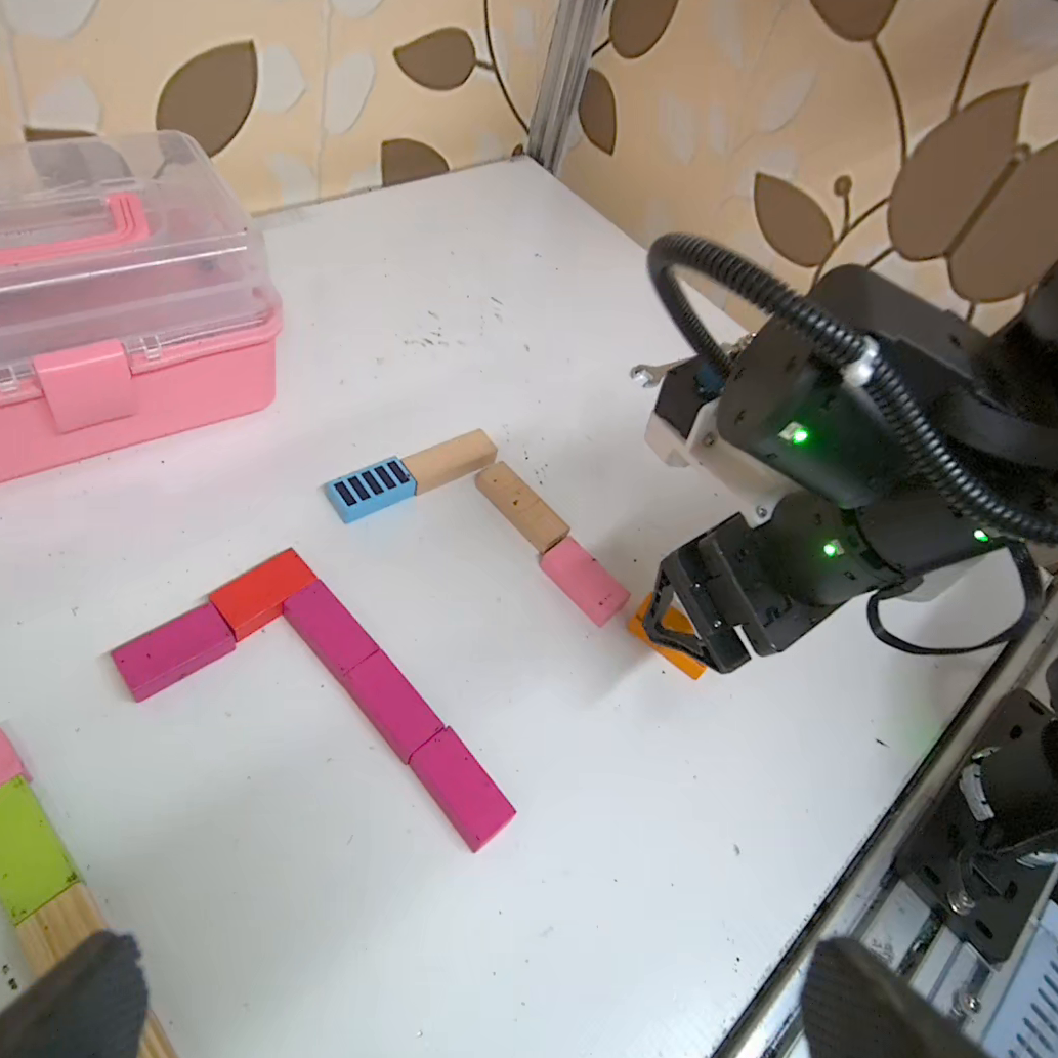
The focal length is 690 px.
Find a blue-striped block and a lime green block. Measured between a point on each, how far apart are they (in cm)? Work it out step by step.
Blue-striped block: pixel (374, 488), depth ≈ 47.9 cm
Lime green block: pixel (5, 824), depth ≈ 31.9 cm
Offset in the image plane ≈ 22.3 cm
Depth offset = 47.9 - 31.9 = 16.0 cm
Straight-line distance = √(offset in the image plane² + depth offset²) = √(22.3² + 16.0²) = 27.4 cm
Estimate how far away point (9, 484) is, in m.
0.436
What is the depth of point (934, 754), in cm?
46.5
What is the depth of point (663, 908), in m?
0.370
